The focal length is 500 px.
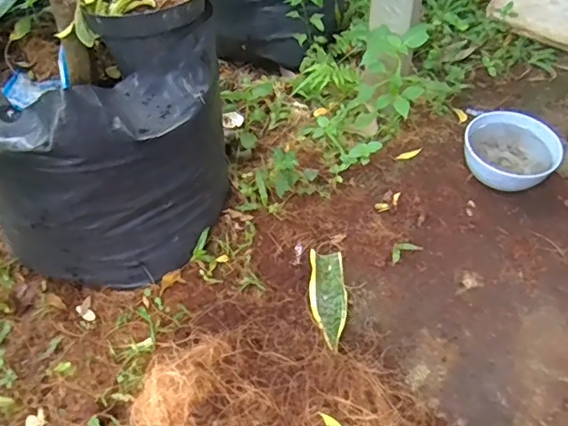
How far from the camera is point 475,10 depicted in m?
1.184

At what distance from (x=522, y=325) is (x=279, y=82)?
634 mm

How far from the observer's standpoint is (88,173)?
56.4cm

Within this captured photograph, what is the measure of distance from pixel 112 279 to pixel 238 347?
0.733ft

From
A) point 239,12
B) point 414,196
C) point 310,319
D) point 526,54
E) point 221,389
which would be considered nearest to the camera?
point 221,389

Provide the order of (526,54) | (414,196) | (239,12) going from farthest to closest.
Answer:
(526,54), (239,12), (414,196)

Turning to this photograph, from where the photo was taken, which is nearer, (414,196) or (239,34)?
(414,196)

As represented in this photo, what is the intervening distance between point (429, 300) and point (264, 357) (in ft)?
0.844

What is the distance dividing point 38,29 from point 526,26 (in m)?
0.994

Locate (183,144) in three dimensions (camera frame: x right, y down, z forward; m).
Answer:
(-0.123, -0.084, 0.623)

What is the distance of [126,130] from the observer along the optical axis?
1.837ft

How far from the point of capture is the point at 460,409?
2.030 ft

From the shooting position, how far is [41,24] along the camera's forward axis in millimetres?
725

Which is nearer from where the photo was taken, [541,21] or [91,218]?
[91,218]

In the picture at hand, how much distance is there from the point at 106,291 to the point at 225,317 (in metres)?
0.183

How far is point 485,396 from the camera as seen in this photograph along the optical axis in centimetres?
62.8

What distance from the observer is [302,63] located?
1022 millimetres

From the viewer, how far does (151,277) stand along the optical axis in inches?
28.04

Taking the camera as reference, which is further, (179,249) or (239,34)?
(239,34)

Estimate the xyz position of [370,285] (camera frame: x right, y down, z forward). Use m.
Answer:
(0.125, 0.104, 0.726)

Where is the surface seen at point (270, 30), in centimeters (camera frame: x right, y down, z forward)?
(-2.7, -36.3, 100.6)

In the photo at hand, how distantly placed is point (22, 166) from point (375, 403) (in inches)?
18.32

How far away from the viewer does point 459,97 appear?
100.6 centimetres
